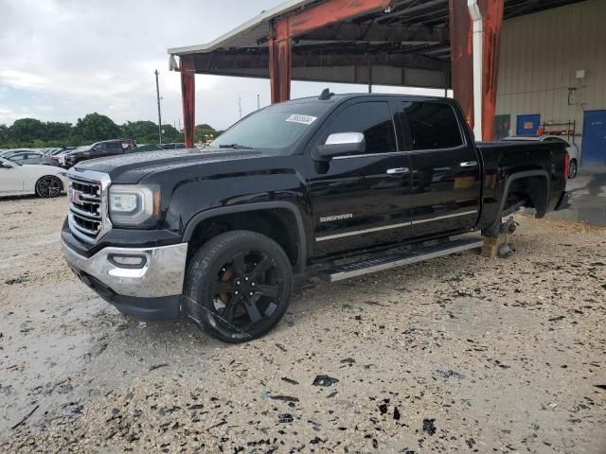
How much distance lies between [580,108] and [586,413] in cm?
1832

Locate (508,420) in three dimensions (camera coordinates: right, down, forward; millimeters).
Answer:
(1137, 1069, 2676)

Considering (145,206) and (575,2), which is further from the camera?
(575,2)

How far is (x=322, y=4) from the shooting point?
41.1 feet

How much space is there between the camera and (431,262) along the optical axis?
5.91 m

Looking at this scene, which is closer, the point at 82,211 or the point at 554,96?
the point at 82,211

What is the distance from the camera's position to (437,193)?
4742mm

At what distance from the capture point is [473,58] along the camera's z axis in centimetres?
840

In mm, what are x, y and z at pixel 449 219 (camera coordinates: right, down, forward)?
(1498, -73, 4961)

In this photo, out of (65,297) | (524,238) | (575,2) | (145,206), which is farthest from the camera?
(575,2)

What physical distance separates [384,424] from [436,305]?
1949 mm

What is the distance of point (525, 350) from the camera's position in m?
3.50

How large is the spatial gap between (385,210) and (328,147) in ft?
2.97

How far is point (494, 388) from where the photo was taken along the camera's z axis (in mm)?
3002

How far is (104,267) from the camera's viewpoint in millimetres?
3283

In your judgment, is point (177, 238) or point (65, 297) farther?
point (65, 297)

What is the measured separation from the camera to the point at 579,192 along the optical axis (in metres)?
12.2

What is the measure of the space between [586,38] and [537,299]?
16.9 metres

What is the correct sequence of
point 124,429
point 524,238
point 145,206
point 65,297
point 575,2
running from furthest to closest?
point 575,2, point 524,238, point 65,297, point 145,206, point 124,429

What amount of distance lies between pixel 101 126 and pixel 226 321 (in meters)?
63.9

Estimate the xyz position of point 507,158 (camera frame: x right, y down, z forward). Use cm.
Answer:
(229, -77, 543)

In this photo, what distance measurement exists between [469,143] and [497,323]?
2.03 metres

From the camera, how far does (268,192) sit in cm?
363
